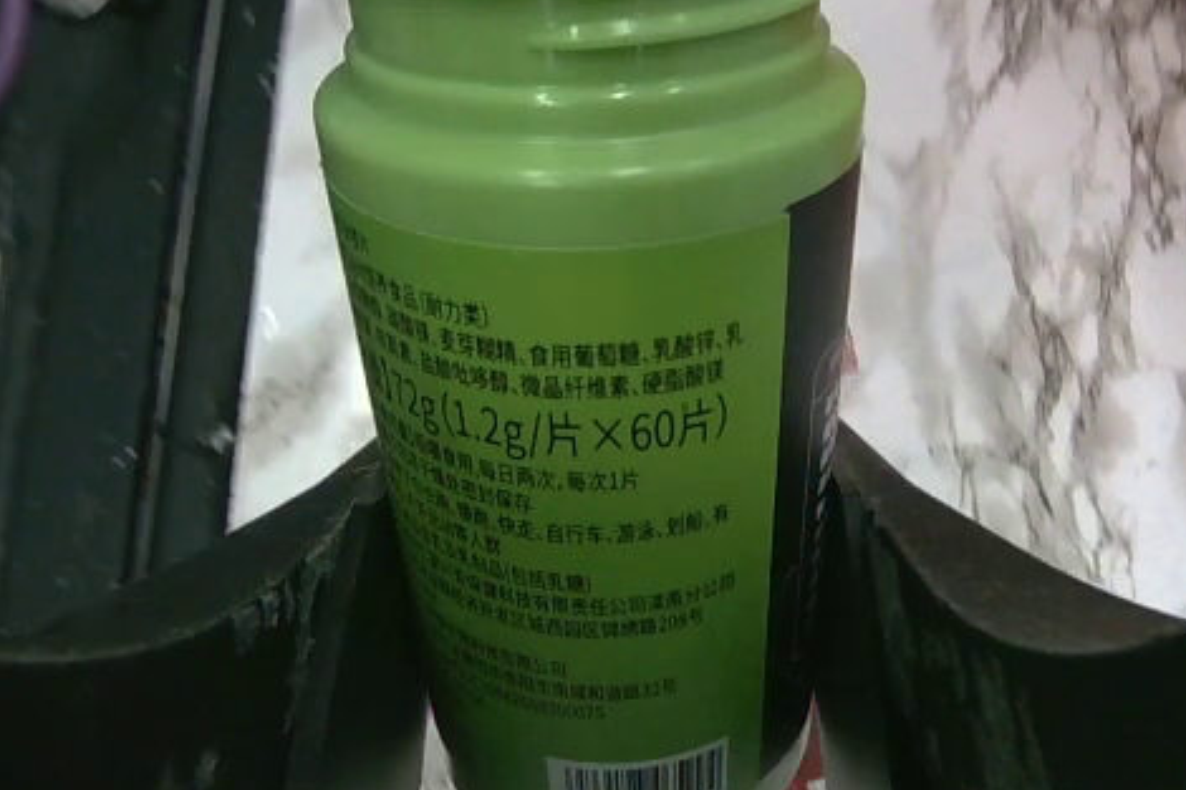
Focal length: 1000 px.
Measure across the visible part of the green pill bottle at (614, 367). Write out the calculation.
Real size ≈ 4.3 cm
Opposite edges: (367, 367), (839, 367)
Apparent size = 839 - 367 = 472 px
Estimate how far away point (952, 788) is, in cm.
6.9
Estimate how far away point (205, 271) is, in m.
0.381
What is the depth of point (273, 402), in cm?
36.8
